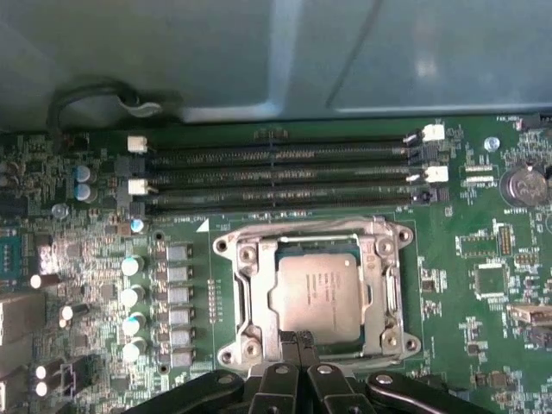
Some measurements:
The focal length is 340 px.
Please tell me the depth of the cpu cover located at (250, 297) as seen from the camera. 16.8 cm
20 cm — is the point at (333, 389) closer than that to the camera? Reply YES or NO. YES
For this image, determine the depth of the point at (51, 399). 16.6 cm
Relative to the point at (133, 85), how far back does the point at (177, 115) sit? 3.0 cm
From the viewpoint of this shot, is the point at (329, 343) under 7.9 cm away? Reply YES or NO. NO
how much behind the point at (158, 32) is the point at (69, 106) 4.3 cm
Could you tell me how far apart the point at (158, 32) and the cpu cover located at (250, 297) really are? 11.9 cm
